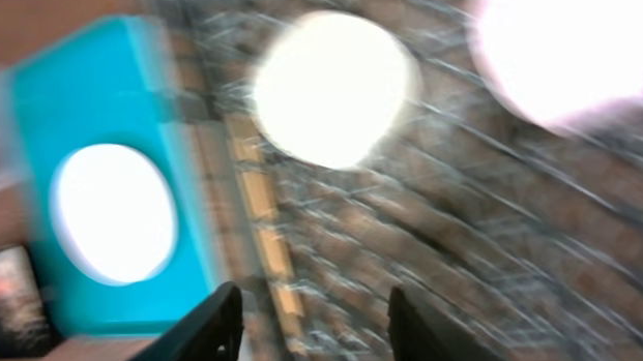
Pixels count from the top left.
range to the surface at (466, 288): 320 millimetres
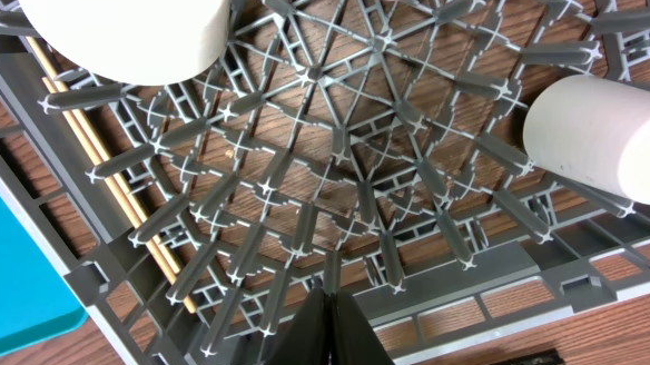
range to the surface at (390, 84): 288 millimetres
